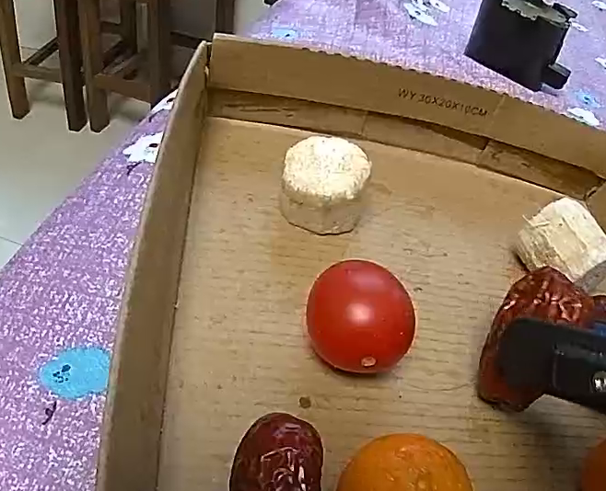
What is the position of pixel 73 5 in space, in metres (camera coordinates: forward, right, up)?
(1.177, -0.515, 0.589)

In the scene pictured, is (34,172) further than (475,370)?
Yes

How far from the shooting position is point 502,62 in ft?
1.10

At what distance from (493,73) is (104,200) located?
249mm

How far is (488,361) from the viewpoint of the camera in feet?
0.52

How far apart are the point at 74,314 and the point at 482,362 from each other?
126mm

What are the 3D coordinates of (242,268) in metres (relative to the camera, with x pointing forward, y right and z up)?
(0.181, -0.019, -0.007)

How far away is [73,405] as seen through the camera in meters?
0.14

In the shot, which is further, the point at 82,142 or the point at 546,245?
the point at 82,142

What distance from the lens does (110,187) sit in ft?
0.68

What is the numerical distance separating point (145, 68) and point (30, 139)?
359 millimetres

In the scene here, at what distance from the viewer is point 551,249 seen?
196mm

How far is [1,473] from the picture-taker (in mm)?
125

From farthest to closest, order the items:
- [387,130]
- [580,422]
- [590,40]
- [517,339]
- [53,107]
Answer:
[53,107] → [590,40] → [387,130] → [580,422] → [517,339]

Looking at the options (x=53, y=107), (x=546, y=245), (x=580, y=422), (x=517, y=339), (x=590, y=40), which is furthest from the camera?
(x=53, y=107)

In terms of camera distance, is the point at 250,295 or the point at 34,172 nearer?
the point at 250,295

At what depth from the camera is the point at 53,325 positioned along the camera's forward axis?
0.527ft

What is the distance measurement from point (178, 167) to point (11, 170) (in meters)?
1.33

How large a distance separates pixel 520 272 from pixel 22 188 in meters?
1.31

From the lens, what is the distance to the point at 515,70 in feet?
1.10

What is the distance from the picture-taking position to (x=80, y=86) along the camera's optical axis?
136.4 centimetres

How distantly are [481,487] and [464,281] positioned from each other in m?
0.08

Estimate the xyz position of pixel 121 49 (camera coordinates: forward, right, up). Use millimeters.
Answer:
(1502, -499, 581)
